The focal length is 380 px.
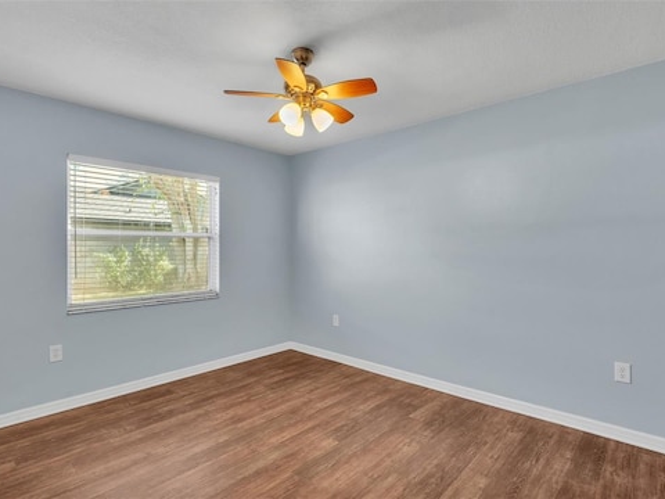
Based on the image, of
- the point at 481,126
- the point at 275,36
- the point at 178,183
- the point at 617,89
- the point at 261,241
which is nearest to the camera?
the point at 275,36

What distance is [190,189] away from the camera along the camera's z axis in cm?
377

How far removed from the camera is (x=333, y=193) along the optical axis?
4.20m

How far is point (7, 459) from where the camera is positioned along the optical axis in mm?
2261

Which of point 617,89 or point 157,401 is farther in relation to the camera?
point 157,401

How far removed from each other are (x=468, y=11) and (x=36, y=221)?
3.16 meters

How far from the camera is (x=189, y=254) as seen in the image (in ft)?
12.4

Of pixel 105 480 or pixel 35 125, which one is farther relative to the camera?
pixel 35 125

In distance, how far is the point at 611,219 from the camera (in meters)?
2.44

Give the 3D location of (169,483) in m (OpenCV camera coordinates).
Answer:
(-0.87, 1.25, 2.04)

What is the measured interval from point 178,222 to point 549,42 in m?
3.28

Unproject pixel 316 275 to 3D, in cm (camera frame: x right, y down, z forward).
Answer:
(-18, 30, 438)

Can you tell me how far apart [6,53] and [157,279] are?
1955mm

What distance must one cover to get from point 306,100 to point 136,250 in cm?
217

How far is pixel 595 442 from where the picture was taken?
2.39 metres

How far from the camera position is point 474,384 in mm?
3101

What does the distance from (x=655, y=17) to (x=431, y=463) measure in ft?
8.69

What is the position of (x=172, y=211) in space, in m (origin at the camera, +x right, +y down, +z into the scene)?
(-1.53, -0.37, 3.64)

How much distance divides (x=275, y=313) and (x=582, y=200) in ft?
10.7

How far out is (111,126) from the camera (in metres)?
3.19

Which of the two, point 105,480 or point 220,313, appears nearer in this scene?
point 105,480

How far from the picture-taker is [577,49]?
2143 mm

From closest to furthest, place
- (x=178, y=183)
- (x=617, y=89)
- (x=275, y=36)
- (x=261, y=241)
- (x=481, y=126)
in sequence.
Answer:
(x=275, y=36), (x=617, y=89), (x=481, y=126), (x=178, y=183), (x=261, y=241)
